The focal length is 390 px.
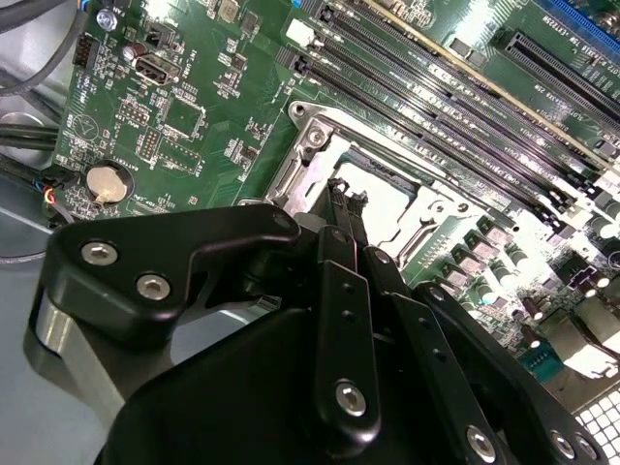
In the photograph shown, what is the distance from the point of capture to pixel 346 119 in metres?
0.172

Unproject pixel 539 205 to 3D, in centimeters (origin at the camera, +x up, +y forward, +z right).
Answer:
(1.1, 18.4, 11.2)

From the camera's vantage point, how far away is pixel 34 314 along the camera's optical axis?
7.6 cm

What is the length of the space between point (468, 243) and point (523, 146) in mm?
55

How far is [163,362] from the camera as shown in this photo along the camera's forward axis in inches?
2.80

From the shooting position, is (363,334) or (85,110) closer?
(363,334)

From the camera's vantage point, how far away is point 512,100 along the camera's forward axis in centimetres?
16.5

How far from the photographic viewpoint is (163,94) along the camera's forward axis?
17.3cm

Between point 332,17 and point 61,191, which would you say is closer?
point 332,17

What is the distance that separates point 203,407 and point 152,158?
0.154 metres

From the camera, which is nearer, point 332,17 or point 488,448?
point 488,448

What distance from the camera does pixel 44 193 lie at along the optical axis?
178 millimetres

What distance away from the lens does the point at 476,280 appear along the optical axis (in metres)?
0.214

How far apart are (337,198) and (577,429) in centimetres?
10.9

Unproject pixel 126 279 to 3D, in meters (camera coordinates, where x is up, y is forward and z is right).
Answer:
(-0.009, 0.071, -0.034)

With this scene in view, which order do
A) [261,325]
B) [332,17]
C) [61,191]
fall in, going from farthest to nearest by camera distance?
[61,191] > [332,17] > [261,325]

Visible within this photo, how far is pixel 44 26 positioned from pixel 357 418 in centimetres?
21.2

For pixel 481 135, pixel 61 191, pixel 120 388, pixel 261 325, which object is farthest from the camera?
pixel 61 191

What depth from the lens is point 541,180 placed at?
0.178 m

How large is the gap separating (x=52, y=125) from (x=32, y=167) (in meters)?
0.032

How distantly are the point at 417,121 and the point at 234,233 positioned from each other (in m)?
0.109

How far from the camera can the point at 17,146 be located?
0.197 meters

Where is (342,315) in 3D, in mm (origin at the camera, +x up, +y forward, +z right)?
(-19, 85, 7)
